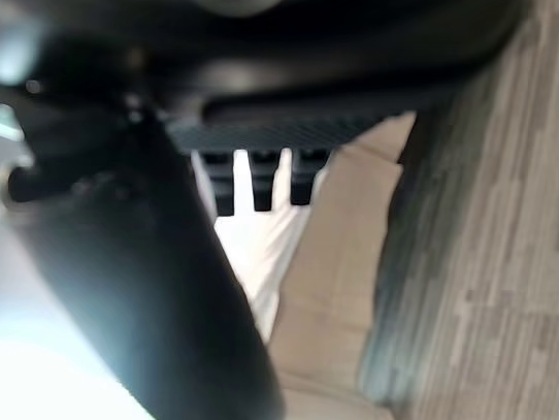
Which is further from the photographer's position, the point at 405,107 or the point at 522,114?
the point at 522,114

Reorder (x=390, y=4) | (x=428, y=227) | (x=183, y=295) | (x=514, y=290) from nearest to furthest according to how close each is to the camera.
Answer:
1. (x=390, y=4)
2. (x=183, y=295)
3. (x=514, y=290)
4. (x=428, y=227)

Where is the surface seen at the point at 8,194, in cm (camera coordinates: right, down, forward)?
(-5.5, -0.3, 5.9)

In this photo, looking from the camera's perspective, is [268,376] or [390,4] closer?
[390,4]

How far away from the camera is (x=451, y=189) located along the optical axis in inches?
41.30

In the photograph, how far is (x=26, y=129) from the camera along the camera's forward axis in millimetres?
60

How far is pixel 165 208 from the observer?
0.067 meters

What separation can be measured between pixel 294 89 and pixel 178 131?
0.055 metres

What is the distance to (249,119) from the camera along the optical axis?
68 mm

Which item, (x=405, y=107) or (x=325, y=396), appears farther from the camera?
(x=325, y=396)

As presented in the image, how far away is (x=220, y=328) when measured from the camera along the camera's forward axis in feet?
0.250

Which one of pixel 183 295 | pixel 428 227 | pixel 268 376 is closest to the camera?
pixel 183 295

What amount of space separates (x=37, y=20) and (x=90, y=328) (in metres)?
0.060

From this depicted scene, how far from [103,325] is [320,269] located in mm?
867

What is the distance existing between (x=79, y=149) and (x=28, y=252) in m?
0.023

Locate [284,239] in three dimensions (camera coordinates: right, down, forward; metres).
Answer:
(0.012, 0.083, 0.860)

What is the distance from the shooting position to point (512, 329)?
0.701 meters

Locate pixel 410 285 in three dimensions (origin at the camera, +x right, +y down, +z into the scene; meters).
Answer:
(0.436, 0.251, 1.051)

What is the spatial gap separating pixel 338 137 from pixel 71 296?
0.083 m

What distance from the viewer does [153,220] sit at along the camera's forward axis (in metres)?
0.066

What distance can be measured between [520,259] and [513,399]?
303 mm

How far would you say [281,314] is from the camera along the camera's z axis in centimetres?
86.6

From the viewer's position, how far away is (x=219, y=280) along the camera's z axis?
0.249 feet
